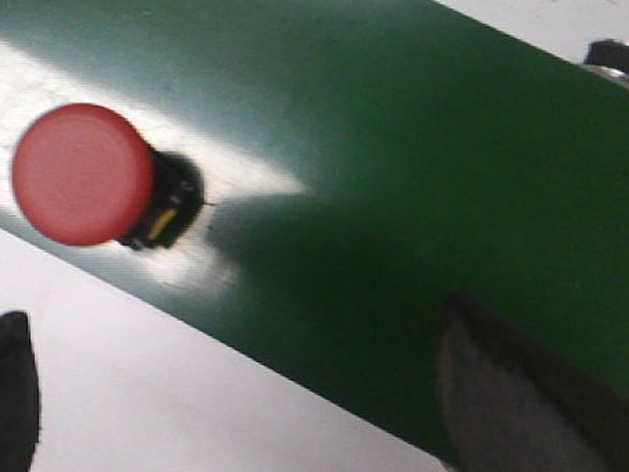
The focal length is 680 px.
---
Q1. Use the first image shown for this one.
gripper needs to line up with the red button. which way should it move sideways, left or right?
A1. left

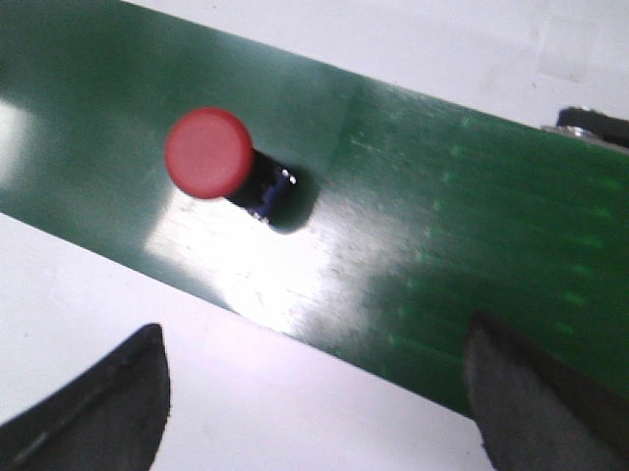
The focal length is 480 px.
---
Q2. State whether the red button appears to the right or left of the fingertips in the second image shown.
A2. left

